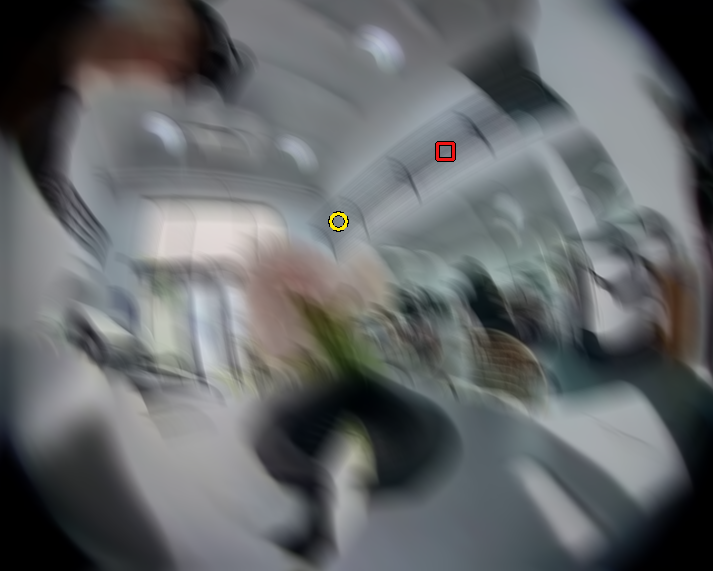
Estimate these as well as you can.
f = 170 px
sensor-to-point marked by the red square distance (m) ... 2.29
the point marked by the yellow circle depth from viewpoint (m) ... 4.63
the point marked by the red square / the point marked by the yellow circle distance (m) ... 3.19
